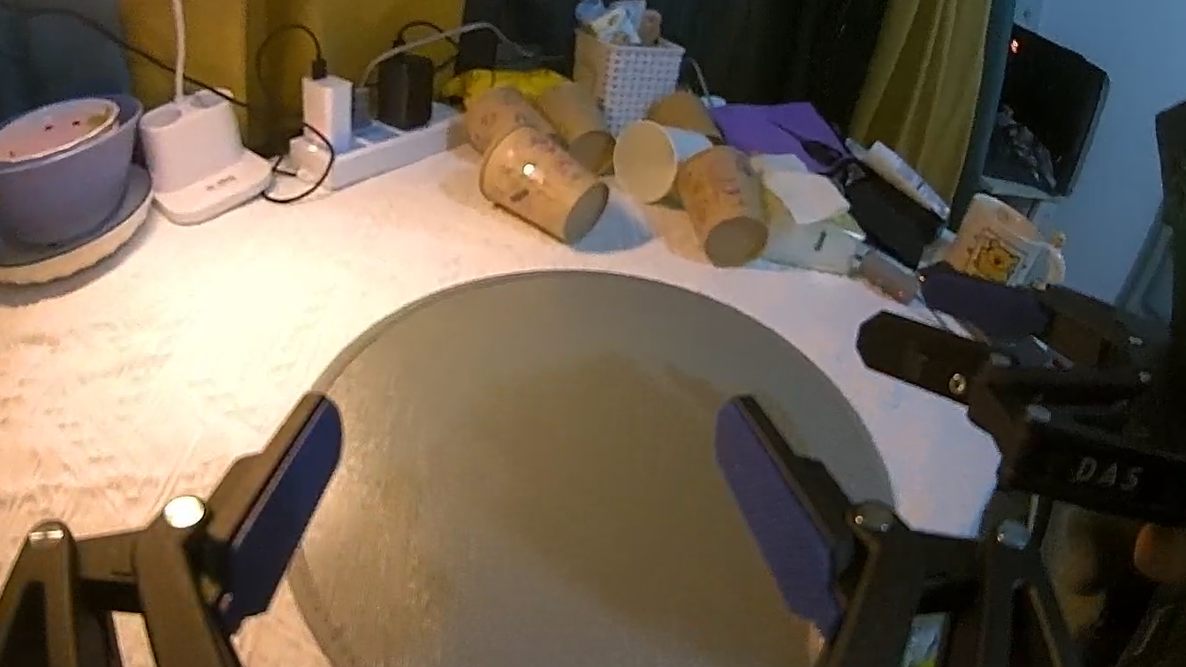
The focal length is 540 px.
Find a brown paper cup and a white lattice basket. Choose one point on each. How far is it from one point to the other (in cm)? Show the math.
Brown paper cup: pixel (721, 194), depth ≈ 39.1 cm
White lattice basket: pixel (627, 79), depth ≈ 55.0 cm
Offset across the image ≈ 15.0 cm
Depth offset = 55.0 − 39.1 = 15.9 cm
Distance = √(offset across the image² + depth offset²) = √(15.0² + 15.9²) = 21.9 cm
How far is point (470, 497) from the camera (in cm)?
21.9
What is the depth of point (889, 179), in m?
0.505
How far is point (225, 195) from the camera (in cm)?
38.6
